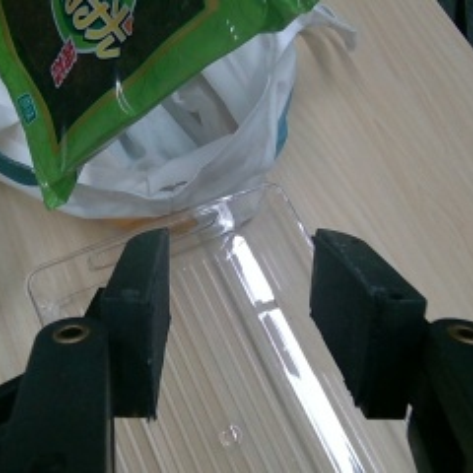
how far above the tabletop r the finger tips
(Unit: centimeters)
19.7
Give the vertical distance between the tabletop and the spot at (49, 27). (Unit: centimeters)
16.4
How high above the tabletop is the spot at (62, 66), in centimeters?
16.0
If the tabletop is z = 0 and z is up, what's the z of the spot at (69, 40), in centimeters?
16.8
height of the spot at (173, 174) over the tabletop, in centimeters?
7.6
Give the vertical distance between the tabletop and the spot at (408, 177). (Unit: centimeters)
0.0
